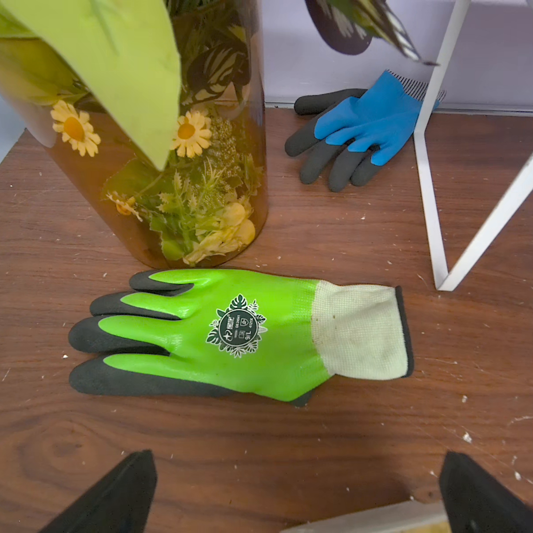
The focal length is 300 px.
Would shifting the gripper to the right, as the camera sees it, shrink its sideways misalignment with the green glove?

no

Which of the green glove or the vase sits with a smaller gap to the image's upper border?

the vase

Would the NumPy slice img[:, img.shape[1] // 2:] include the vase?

no

